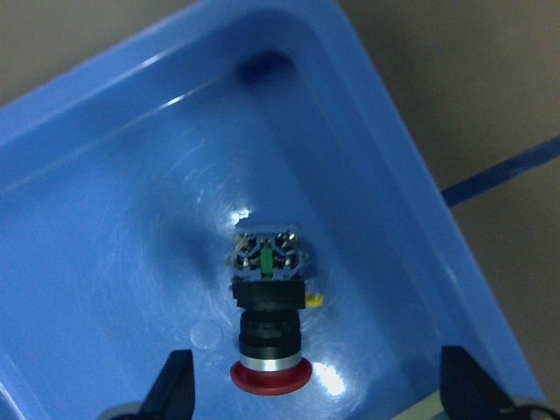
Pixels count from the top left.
- distance from camera to pixel 397,53 in centimetres? Reply in plain English.
- Maybe 19.9cm.
- If I'm looking through this camera, how far away is pixel 213,278 in centimetres? Reply in plain English.
- Estimated at 20.7cm.
- What depth would a depth sensor at the camera report for pixel 2,133 in centimetres? Reply in plain English.
- I'd estimate 16.5cm.
- What depth does the camera see pixel 425,172 at in centimetres? Reply in plain English.
- 17.8cm.
- please estimate depth for pixel 29,213
I need it in centimetres. Reply in plain English.
- Around 20.0cm.
